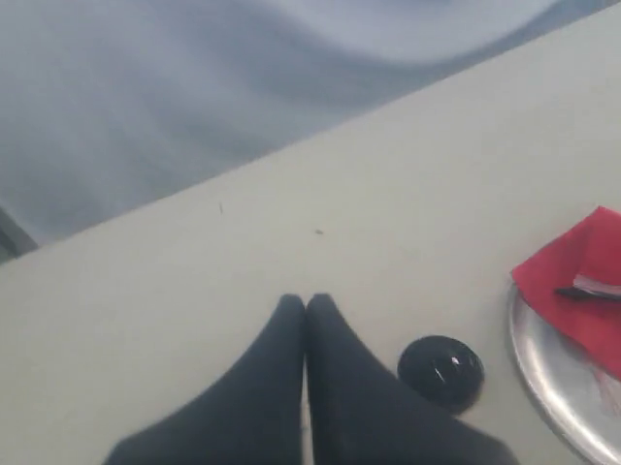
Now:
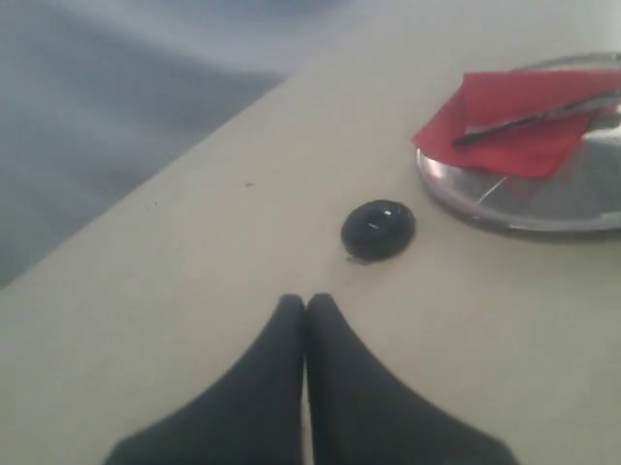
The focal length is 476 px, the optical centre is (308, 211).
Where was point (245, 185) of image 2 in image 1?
[316, 227]
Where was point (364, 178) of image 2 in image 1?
[442, 285]
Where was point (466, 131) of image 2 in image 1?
[575, 281]
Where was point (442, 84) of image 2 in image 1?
[565, 194]
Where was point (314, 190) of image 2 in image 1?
[385, 273]
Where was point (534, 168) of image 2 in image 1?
out of view
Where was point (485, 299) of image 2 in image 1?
out of view
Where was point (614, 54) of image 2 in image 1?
out of view
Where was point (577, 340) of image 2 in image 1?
out of view
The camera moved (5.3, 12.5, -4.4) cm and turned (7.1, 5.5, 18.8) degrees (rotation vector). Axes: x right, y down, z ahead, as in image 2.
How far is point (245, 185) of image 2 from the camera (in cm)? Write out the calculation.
In image 1: (316, 227)
Lens distortion: small
With the camera's turn undone = (316, 227) rotated by (-7.1, -5.5, -18.8) degrees = (285, 290)
Disparity in y = 290 − 185 = 105 px
Pixels from centre = 290 − 211 = 79 px
Depth = (focal length × move down − pixels from centre × move ahead) / disparity = (476 × 12.5 − 79 × (-4.4)) / 105 = (5950 − (-347.6)) / 105 = 6297.6 / 105 = 60.0 cm
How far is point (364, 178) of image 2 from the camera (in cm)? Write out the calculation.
In image 1: (442, 285)
Lens distortion: small
With the camera's turn undone = (442, 285) rotated by (-7.1, -5.5, -18.8) degrees = (423, 303)
Disparity in y = 303 − 178 = 125 px
Pixels from centre = 303 − 211 = 92 px
Depth = (focal length × move down − pixels from centre × move ahead) / disparity = (476 × 12.5 − 92 × (-4.4)) / 125 = (5950 − (-404.8)) / 125 = 6354.8 / 125 = 50.8 cm
